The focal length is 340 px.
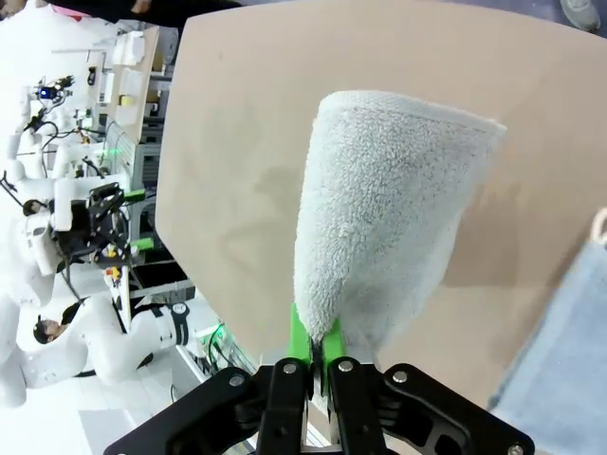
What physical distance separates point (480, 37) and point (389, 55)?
10.4 centimetres

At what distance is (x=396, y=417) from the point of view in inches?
3.66

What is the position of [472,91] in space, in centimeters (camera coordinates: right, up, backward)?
(15.2, 12.7, -26.9)

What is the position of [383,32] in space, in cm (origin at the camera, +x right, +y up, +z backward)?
(8.6, 21.9, -32.8)

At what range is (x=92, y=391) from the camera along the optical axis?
219.7 cm

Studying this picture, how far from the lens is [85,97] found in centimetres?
307.4

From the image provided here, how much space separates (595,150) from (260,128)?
44.0 centimetres

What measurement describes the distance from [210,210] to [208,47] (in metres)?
0.34

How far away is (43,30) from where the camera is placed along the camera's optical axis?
2.96 metres

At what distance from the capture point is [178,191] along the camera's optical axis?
76.9 centimetres

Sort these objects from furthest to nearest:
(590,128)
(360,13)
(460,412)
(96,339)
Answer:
(96,339) → (360,13) → (590,128) → (460,412)

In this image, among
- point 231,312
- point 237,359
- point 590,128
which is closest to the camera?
point 590,128

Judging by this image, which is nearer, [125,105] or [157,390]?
[125,105]

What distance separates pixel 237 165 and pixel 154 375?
2.72 m

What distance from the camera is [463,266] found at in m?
0.30

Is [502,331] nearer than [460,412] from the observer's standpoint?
No

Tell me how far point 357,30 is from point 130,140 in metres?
1.66

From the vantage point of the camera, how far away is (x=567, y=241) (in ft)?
0.73

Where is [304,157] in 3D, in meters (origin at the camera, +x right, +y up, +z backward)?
(0.000, 0.096, -0.441)

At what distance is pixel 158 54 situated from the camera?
2268 mm

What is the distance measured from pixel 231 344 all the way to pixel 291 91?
731 millimetres

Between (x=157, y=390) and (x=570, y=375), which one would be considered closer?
(x=570, y=375)

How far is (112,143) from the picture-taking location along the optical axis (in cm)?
198.9
